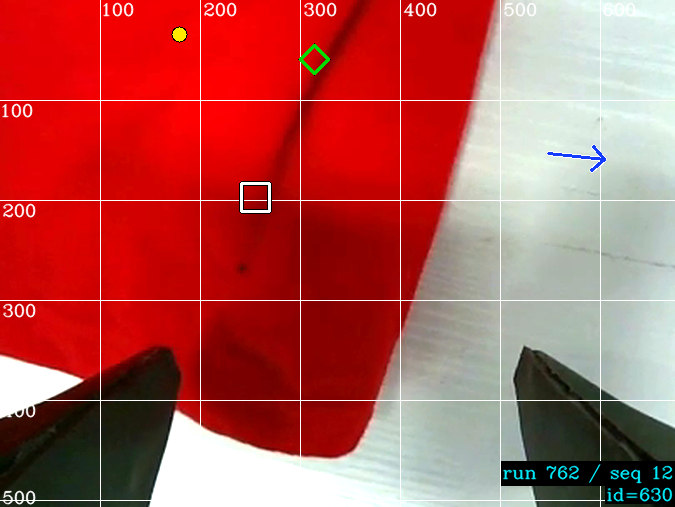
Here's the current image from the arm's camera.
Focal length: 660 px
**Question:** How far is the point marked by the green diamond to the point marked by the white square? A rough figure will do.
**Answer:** 4 cm

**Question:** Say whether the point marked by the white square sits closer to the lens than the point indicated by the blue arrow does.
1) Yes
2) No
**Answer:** 2) No

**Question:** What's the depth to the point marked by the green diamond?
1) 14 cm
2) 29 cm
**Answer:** 1) 14 cm

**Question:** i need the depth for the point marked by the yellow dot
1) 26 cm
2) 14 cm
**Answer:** 2) 14 cm

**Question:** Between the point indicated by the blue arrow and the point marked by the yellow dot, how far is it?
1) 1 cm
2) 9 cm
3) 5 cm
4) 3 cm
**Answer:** 2) 9 cm

